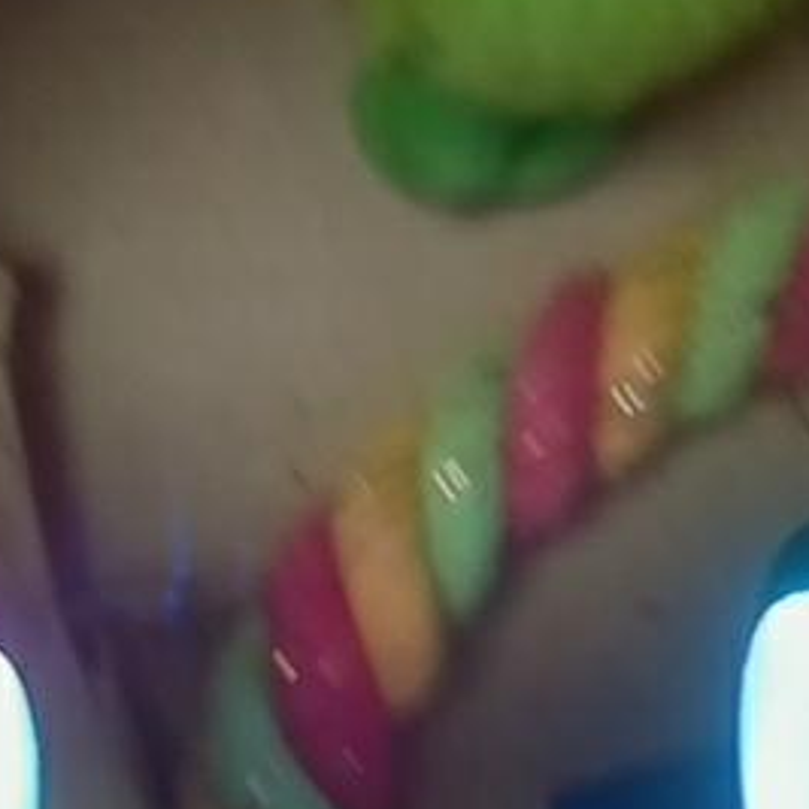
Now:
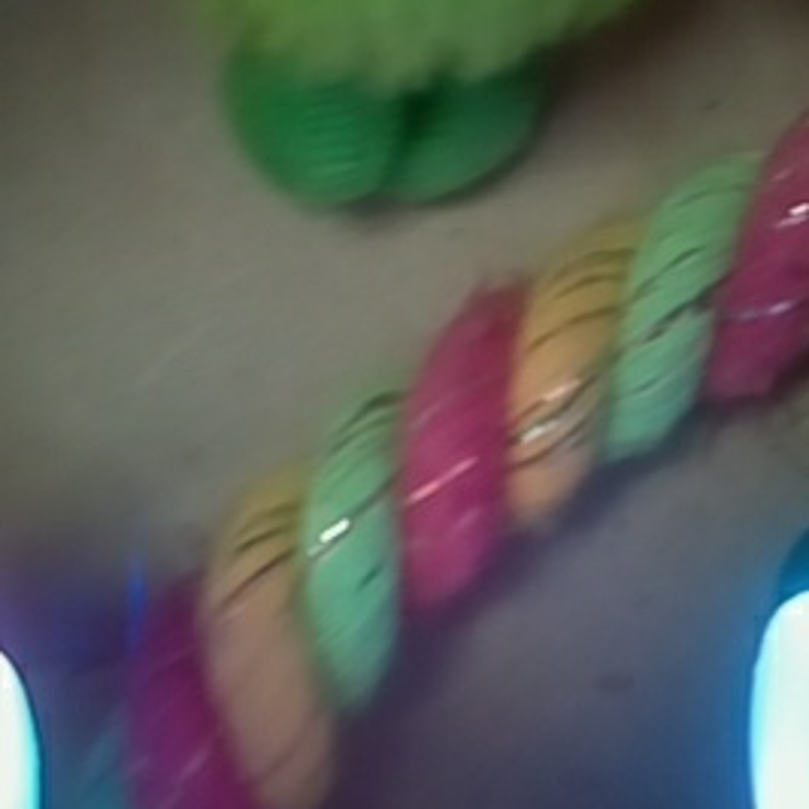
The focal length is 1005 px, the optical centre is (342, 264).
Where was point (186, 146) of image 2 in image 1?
[309, 138]
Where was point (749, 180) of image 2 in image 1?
[805, 204]
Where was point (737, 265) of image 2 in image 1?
[793, 274]
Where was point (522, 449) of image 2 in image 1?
[608, 413]
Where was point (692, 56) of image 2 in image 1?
[753, 89]
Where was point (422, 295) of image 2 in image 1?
[511, 280]
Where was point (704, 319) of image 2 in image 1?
[763, 315]
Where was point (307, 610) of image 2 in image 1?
[422, 542]
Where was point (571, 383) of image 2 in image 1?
[652, 361]
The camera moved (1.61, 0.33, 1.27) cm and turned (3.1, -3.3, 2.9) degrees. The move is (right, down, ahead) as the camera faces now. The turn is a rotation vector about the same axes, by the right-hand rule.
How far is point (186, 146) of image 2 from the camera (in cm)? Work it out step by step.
Match in image 1: (309, 138)
Lens distortion: small
Without the rotation = (309, 138) rotated by (-3.1, 3.3, -2.9) degrees = (362, 193)
Shift in x = 362 − 186 = 176 px
Pixels from centre = 362 − 342 = 20 px
Depth = (focal length × move right − pixels from centre × move ahead) ÷ shift = (1005 × 1.61 − 20 × 1.27) ÷ 176 = (1618.05 − 25.4) ÷ 176 = 1592.65 ÷ 176 = 9.0 cm
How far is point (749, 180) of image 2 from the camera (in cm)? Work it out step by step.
Match in image 1: (805, 204)
Lens distortion: small
Without the rotation = (805, 204) rotated by (-3.1, 3.3, -2.9) degrees = (874, 232)
Shift in x = 874 − 749 = 125 px
Pixels from centre = 874 − 342 = 532 px
Depth = (focal length × move right − pixels from centre × move ahead) ÷ shift = (1005 × 1.61 − 532 × 1.27) ÷ 125 = (1618.05 − 675.64) ÷ 125 = 942.41 ÷ 125 = 7.5 cm
